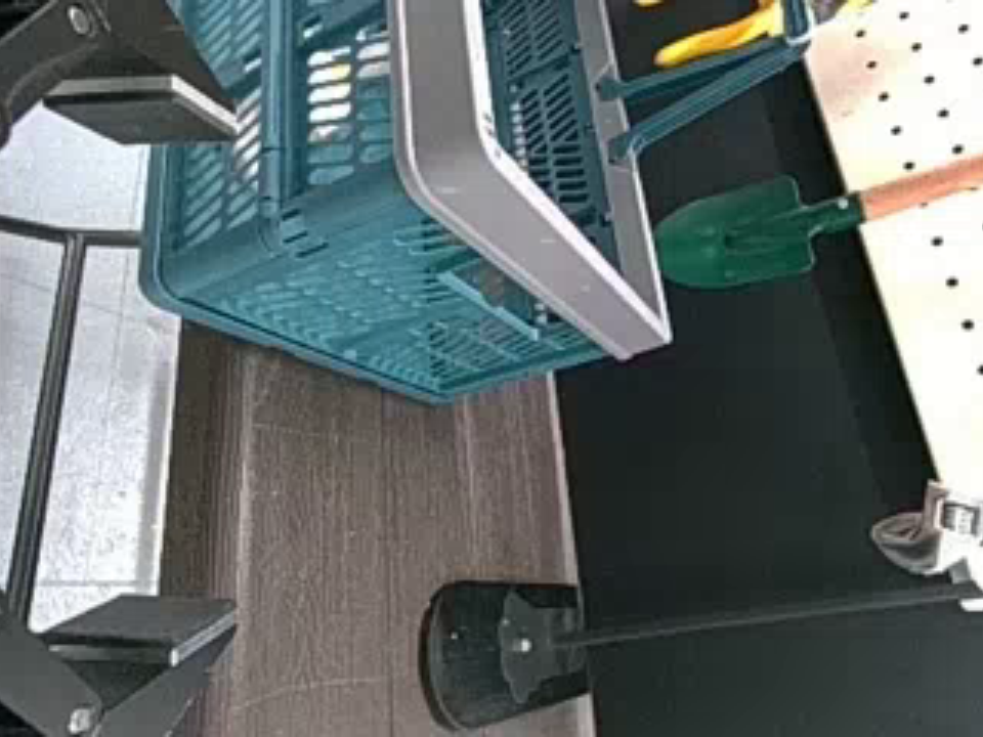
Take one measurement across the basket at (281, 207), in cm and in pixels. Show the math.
True size ~ 24.5 cm
Edges: (148, 201), (640, 201)
Size in pixels = 640 - 148 = 492 px
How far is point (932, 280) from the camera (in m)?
0.421
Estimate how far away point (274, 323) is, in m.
0.301
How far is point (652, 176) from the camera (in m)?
0.562
